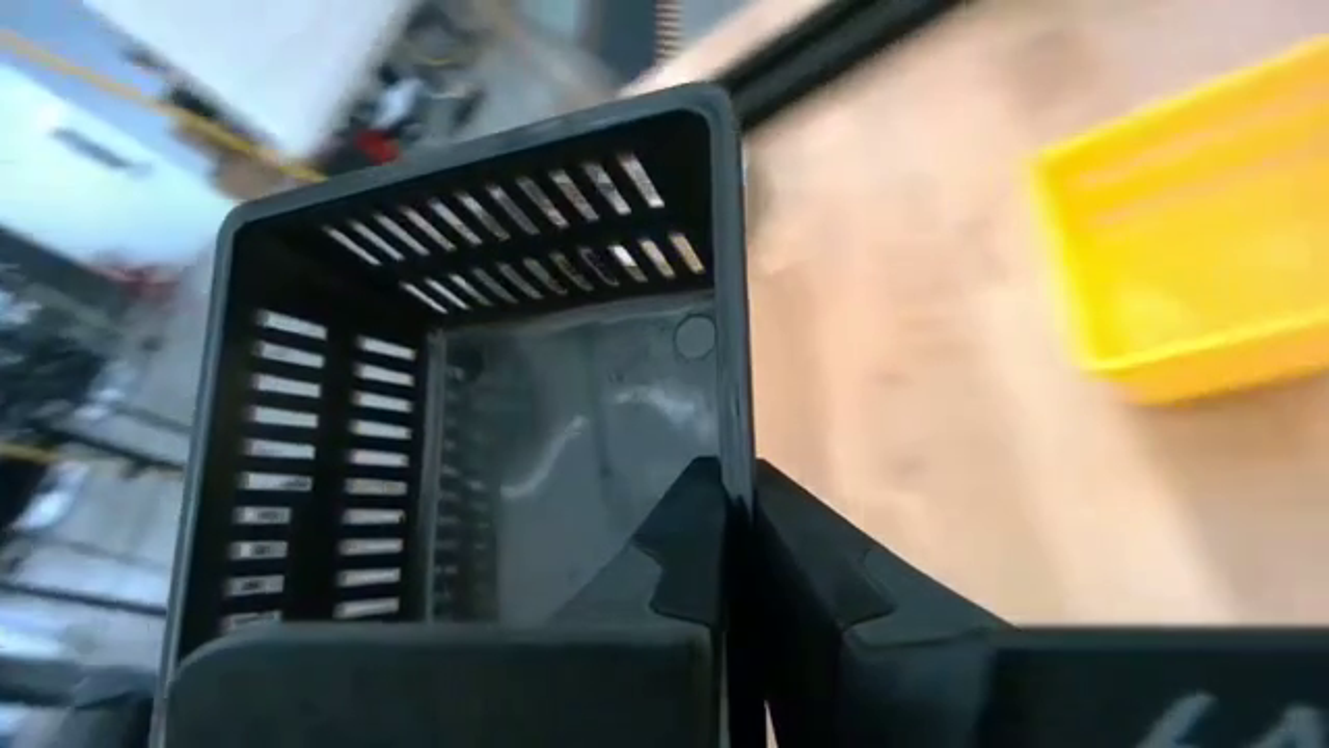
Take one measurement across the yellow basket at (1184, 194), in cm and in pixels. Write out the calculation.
True span ≈ 11.6 cm
Edges: (1178, 100), (1247, 384)
Span in pixels = √((1247 − 1178)² + (384 − 100)²) = 292 px
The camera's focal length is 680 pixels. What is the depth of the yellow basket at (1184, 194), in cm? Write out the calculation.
Depth = focal length × true span ÷ span in pixels = 680 × 11.6 ÷ 292 = 27.0 cm
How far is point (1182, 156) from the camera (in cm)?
28.4
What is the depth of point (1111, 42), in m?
0.36
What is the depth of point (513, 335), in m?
0.18
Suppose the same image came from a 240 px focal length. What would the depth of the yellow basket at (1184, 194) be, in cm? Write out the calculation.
Depth = focal length × true span ÷ span in pixels = 240 × 11.6 ÷ 292 = 9.5 cm
